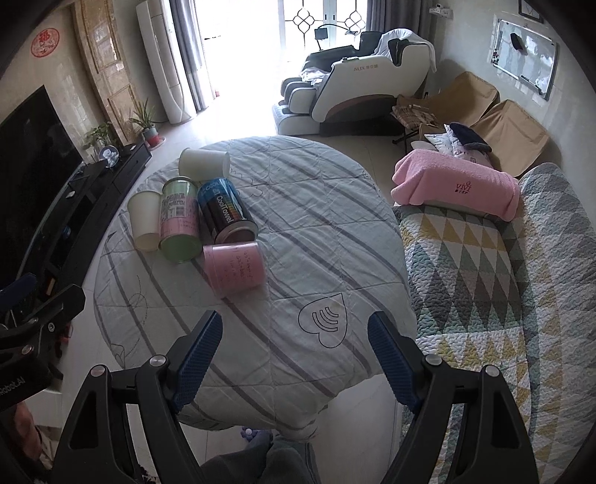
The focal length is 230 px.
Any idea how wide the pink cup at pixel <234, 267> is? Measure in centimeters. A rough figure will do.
7 cm

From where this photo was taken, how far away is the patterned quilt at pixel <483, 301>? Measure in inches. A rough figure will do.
24 in

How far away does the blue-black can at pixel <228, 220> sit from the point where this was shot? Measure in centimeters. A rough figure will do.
29 cm

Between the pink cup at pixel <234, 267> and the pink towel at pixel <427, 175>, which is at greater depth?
the pink towel

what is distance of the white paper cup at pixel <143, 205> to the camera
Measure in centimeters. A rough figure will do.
31 cm

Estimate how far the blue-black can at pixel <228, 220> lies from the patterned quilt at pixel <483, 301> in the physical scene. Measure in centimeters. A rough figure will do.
85 cm

